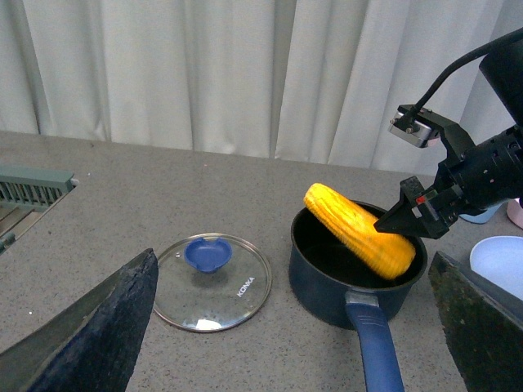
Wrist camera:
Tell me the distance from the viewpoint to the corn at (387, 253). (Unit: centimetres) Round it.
Its depth is about 38 centimetres.
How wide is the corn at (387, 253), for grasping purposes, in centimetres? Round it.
Somewhere near 5 centimetres.
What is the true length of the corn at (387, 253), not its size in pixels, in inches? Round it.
It's about 6 inches long.
